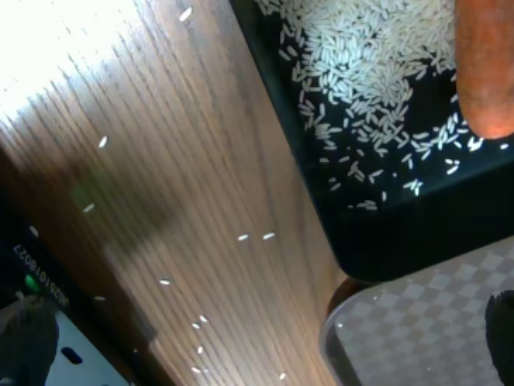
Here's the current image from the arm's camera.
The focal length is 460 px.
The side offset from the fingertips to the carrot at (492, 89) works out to 9 cm right.
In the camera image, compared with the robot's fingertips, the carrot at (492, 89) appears higher.
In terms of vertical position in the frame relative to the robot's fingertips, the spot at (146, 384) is further down.
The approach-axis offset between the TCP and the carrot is 11 cm.
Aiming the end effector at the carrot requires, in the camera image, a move up.
